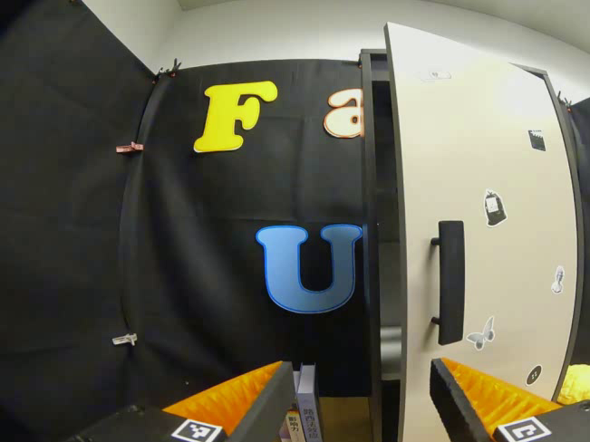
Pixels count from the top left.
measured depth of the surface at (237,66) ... 978 mm
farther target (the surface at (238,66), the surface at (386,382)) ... the surface at (238,66)
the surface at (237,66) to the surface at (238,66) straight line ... 4 mm
